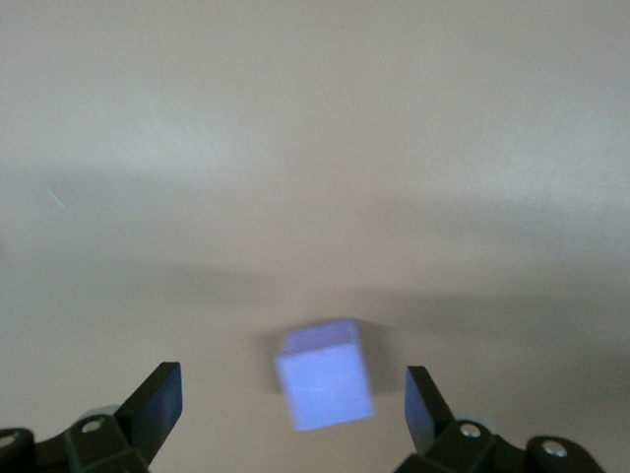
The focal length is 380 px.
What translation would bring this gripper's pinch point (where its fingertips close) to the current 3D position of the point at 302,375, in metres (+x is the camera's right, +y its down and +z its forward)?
(-0.002, 0.043, 0.132)

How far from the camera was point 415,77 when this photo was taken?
1.031 feet

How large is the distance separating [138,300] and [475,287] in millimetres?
309

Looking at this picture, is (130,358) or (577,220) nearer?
(577,220)

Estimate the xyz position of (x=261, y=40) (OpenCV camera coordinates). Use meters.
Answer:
(-0.047, -0.167, 0.317)

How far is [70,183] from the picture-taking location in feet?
1.124

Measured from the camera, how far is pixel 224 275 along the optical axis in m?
0.347

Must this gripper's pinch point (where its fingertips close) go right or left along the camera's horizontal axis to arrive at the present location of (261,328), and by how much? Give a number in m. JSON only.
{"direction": "left", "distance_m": 0.042}

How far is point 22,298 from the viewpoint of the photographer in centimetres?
36.1

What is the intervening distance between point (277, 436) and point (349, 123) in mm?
299

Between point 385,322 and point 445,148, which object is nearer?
point 445,148

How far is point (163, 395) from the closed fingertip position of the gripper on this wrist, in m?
0.054

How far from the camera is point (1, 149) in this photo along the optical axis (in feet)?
1.120

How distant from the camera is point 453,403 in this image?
35.3 cm

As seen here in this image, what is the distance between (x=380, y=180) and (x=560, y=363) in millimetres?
232

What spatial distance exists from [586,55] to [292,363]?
1.114ft

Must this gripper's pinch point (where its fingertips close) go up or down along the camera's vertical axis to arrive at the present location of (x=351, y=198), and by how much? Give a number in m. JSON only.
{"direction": "up", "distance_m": 0.099}

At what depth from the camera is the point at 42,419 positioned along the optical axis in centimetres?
37.9

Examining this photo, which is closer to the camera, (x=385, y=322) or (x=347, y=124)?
(x=347, y=124)

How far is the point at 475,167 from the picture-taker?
0.322m

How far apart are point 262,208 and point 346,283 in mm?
100

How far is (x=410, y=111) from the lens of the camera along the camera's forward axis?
31.8 centimetres

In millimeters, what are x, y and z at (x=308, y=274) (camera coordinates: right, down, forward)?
(-9, 30, 343)

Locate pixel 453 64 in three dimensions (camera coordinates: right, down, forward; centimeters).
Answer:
(11.1, -14.5, 31.1)
